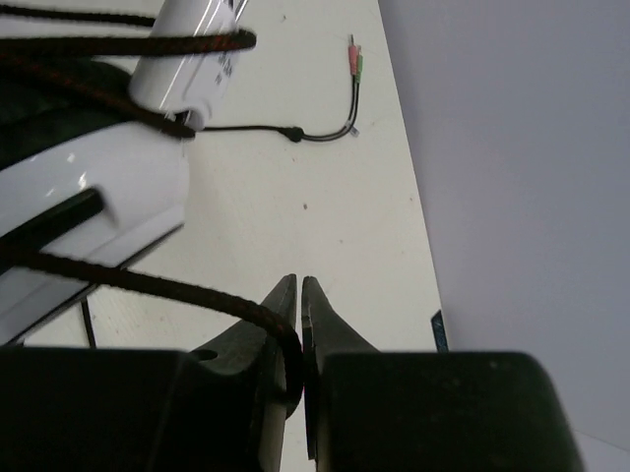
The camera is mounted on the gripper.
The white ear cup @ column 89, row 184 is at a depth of 0.089 meters.
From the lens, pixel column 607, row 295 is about 0.471 meters away.
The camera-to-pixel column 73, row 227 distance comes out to 0.088 meters.
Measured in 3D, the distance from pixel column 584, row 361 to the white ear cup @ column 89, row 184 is 0.639 meters.
